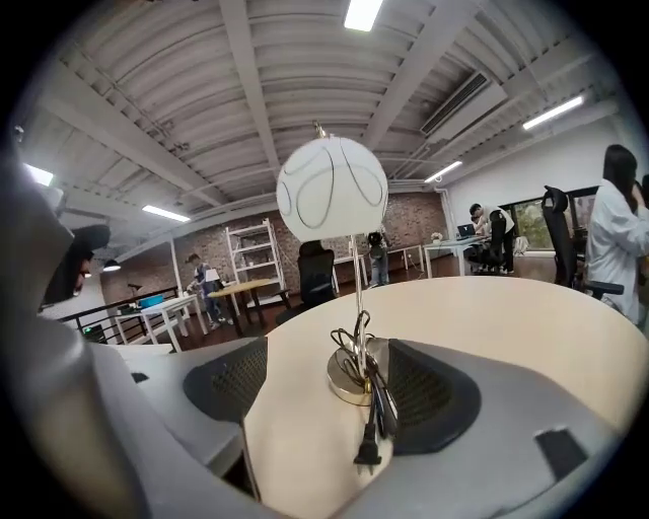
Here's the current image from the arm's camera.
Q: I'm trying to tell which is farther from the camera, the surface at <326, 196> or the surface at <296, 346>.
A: The surface at <296, 346> is more distant.
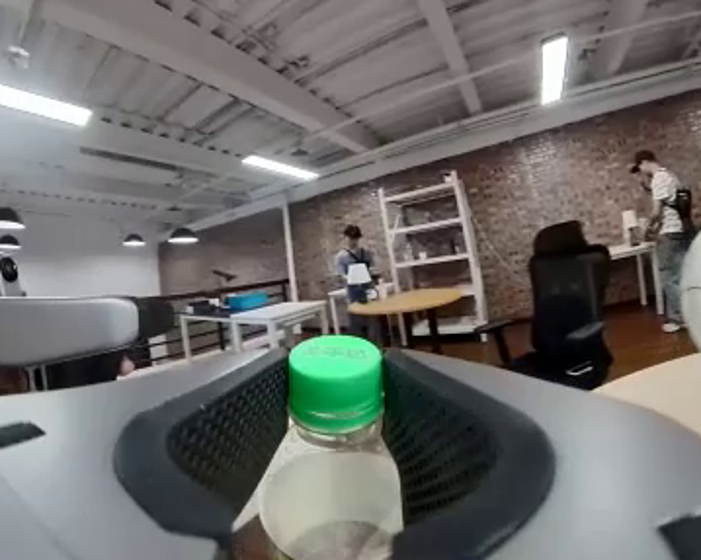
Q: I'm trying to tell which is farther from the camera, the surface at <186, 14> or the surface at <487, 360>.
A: The surface at <487, 360> is more distant.
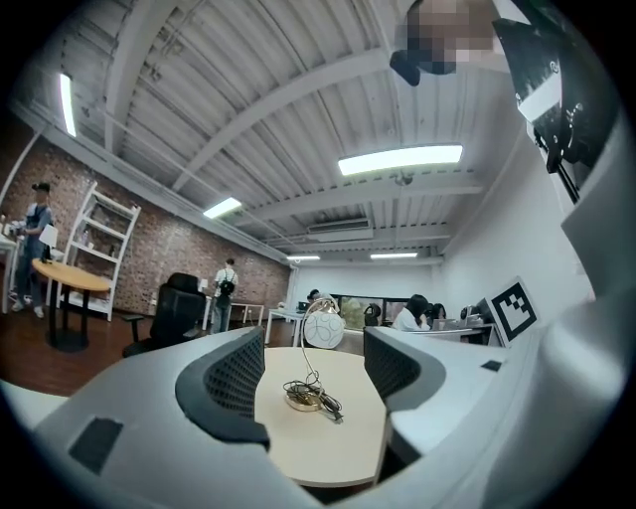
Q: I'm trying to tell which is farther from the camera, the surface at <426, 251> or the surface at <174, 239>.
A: The surface at <426, 251> is more distant.
